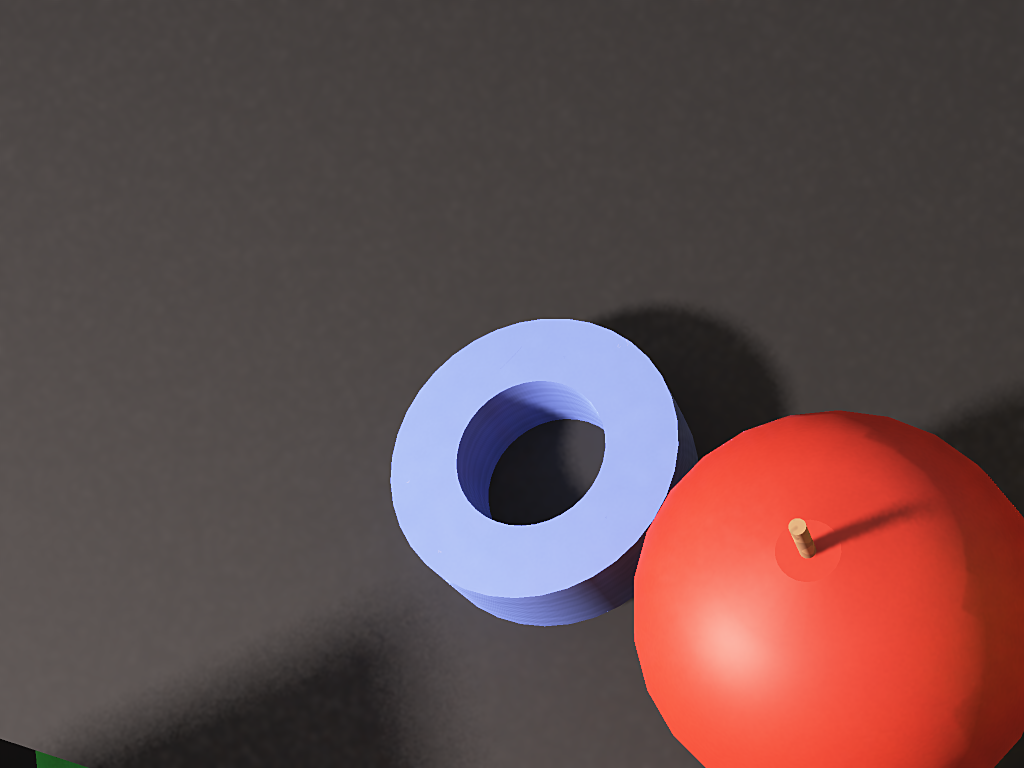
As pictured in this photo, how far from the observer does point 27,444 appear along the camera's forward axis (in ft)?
1.124

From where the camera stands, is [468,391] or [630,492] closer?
[630,492]

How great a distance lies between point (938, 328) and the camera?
272mm

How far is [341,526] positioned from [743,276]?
106 millimetres

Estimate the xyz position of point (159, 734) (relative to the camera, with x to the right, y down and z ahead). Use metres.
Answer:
(-0.077, 0.077, 0.291)

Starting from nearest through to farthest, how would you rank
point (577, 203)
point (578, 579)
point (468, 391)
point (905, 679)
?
point (905, 679) → point (578, 579) → point (468, 391) → point (577, 203)

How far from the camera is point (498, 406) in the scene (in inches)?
11.10

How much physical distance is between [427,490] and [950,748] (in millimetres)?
118

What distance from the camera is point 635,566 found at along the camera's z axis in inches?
10.22

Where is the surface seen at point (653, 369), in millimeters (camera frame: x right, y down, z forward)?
(29, -3, 268)

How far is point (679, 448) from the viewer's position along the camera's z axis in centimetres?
26.0

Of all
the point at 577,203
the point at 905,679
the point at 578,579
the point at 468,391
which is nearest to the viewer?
the point at 905,679

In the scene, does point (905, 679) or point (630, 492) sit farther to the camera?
point (630, 492)

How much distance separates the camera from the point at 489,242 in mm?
321

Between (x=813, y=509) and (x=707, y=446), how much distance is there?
7.9cm

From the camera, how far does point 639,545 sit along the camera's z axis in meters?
0.255

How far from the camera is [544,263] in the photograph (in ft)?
1.027

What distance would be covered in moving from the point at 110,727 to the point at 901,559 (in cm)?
18.7

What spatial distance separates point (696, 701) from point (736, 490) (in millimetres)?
33

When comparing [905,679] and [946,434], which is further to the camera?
[946,434]

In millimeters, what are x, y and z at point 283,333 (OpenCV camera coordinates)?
(-57, -13, 330)

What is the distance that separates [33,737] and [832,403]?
0.193 metres

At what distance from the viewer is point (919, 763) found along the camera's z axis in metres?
0.194
